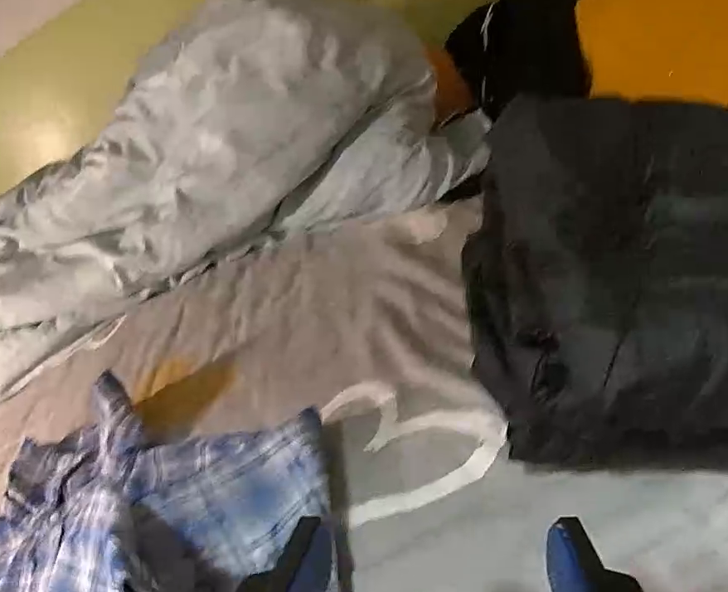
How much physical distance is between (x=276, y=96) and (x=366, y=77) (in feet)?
0.367

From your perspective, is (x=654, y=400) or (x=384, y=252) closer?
(x=654, y=400)

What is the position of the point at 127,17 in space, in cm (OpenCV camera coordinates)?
(-48.2, -57.3, 82.8)

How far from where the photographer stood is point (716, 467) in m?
0.186

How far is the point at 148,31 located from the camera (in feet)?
2.796

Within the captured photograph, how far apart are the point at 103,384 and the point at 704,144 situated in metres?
0.470

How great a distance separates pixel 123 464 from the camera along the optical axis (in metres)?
0.368

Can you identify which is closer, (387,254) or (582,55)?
(387,254)

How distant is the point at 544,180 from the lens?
0.202m

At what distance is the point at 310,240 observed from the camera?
0.634 m

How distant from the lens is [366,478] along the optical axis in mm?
279

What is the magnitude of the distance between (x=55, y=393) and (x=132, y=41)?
27.12 inches

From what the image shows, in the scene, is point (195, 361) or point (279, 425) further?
point (195, 361)

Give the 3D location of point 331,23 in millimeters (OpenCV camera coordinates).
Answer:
(-53, -350, 584)

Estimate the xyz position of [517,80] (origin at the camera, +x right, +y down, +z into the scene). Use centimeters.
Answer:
(21.7, -33.8, 70.3)

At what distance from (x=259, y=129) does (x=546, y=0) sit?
1.630 ft

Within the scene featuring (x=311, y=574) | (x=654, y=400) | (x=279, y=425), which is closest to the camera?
(x=311, y=574)

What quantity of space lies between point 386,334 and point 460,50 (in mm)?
652

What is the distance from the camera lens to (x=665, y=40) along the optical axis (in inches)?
19.78

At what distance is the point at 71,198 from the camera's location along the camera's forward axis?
0.677m

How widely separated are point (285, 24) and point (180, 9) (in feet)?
1.492

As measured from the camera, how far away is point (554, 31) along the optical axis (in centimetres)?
66.5

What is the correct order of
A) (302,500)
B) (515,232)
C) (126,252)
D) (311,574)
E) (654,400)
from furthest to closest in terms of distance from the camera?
(126,252) → (302,500) → (515,232) → (654,400) → (311,574)
